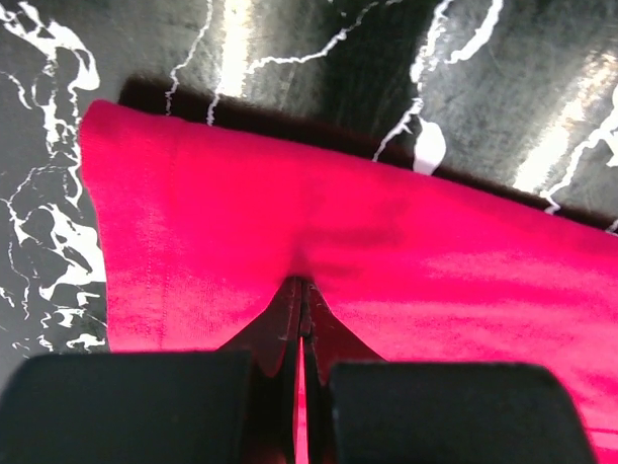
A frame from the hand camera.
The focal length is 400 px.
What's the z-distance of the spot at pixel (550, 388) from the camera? 1.3 in, roughly.
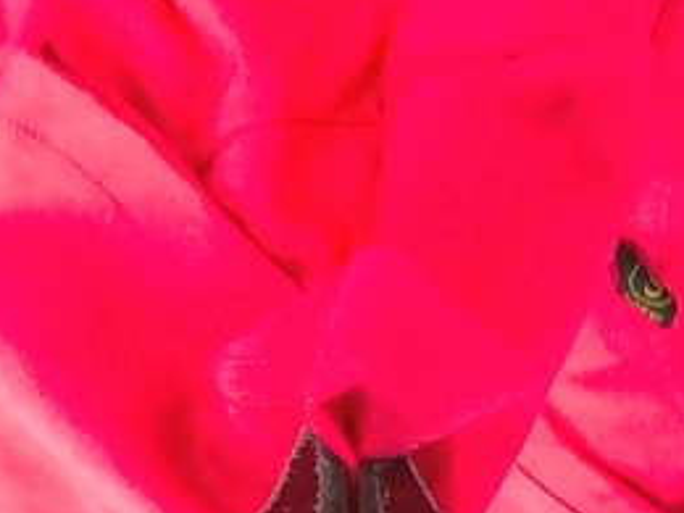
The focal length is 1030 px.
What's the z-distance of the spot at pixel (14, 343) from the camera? 9.6 in, roughly.
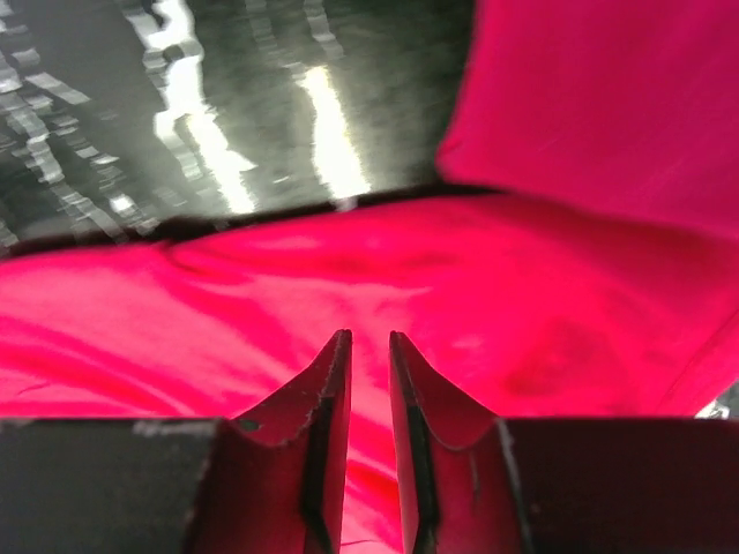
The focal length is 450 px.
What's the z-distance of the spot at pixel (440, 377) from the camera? 4.0 in, roughly.
